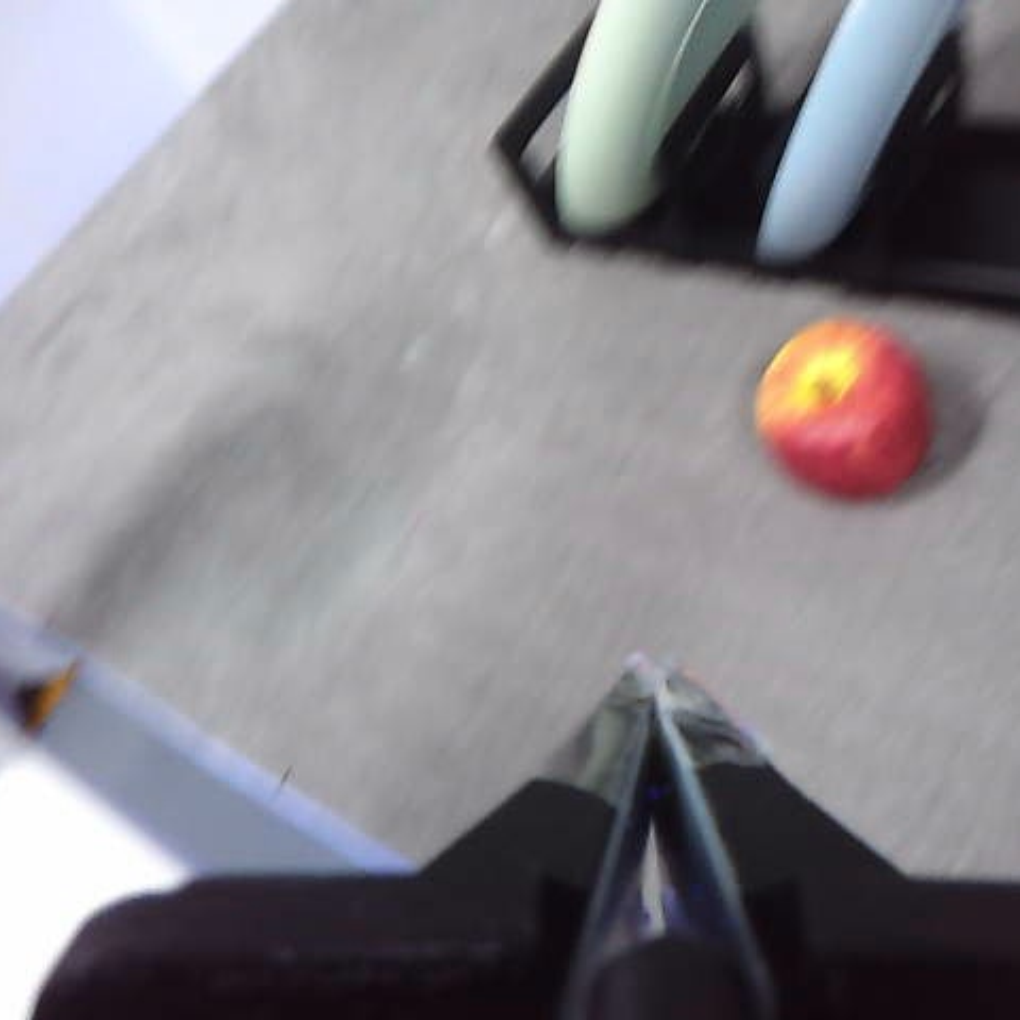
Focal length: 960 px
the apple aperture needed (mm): 68
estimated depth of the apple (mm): 376
